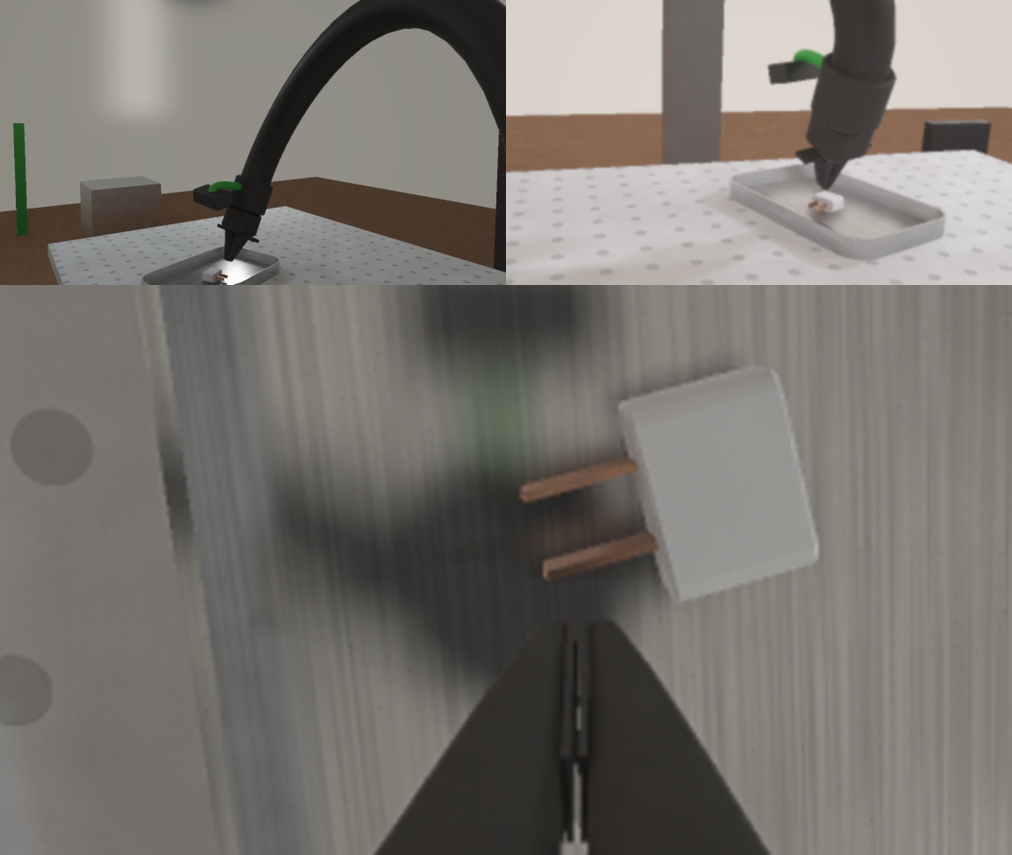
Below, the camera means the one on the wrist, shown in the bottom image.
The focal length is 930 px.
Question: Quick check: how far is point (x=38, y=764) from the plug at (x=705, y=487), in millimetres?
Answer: About 118mm

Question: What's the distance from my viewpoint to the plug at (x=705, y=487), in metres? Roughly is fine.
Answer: About 0.13m

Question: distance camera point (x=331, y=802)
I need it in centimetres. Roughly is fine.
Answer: About 16cm

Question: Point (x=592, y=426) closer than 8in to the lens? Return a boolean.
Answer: True

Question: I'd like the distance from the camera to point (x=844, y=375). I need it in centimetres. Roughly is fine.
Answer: About 14cm

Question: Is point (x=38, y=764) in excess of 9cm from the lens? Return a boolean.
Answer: True

